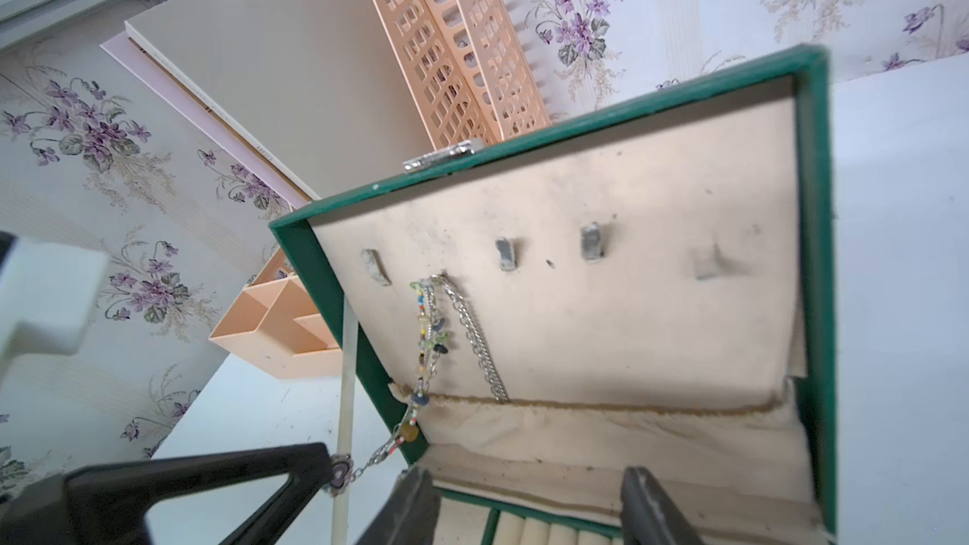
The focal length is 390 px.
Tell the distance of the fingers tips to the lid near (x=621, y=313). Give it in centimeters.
roughly 8.6 centimetres

